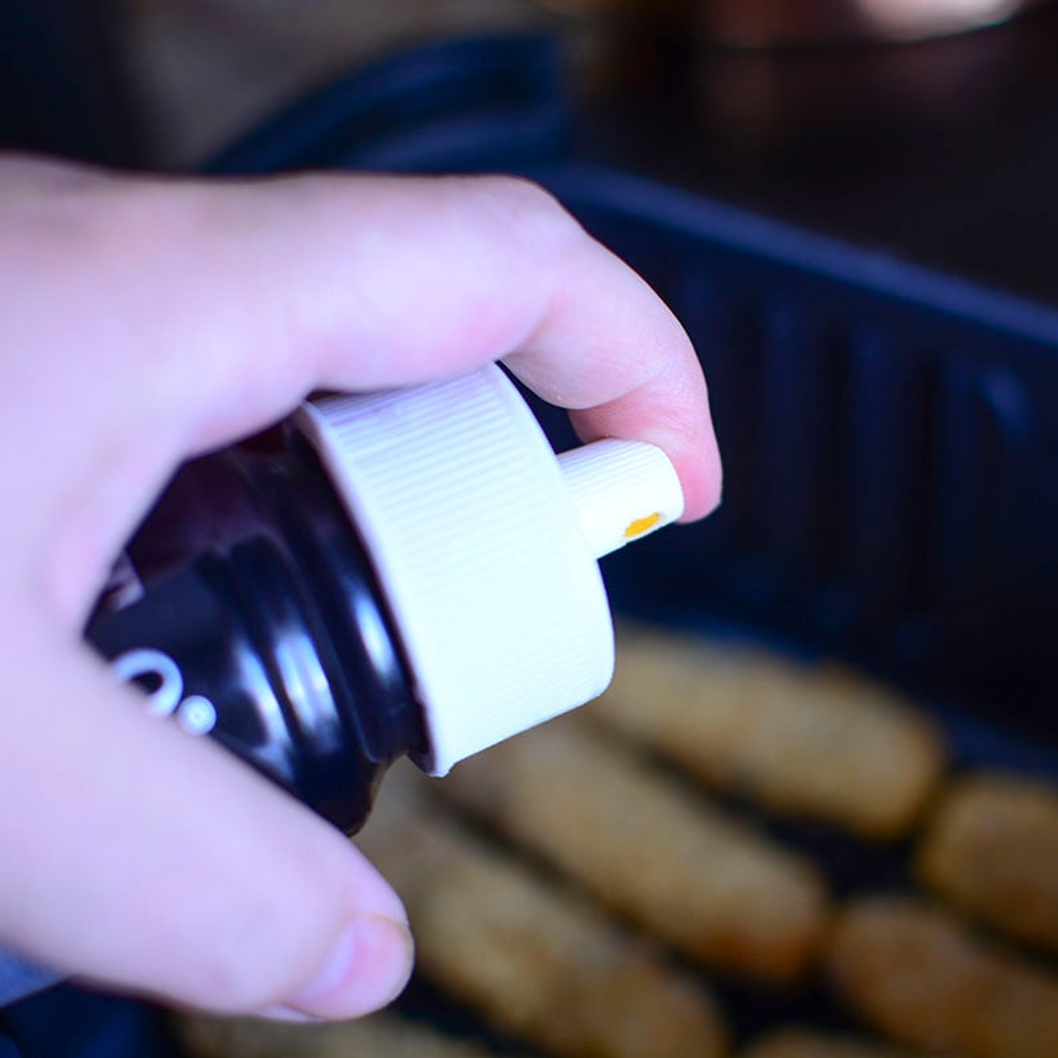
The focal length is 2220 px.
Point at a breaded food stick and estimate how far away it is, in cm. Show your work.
Position in the image: (650, 848)
Endpoints: (482, 753), (819, 946)
Size in pixels = √((819 - 482)² + (946 - 753)²) = 388 px
Actual size ≈ 7.1 cm
Distance from the camera = focal length · actual size / size in pixels = 2220 · 7.1 / 388 = 40.6 cm
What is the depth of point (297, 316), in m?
0.22
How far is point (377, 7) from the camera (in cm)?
55.9
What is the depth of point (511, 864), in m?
0.41
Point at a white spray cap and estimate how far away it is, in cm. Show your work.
Position in the image: (489, 547)
Endpoints: (425, 388), (555, 715)
Size in pixels = √((555 - 425)² + (715 - 388)²) = 352 px
Actual size ≈ 3.6 cm
Distance from the camera = focal length · actual size / size in pixels = 2220 · 3.6 / 352 = 22.7 cm
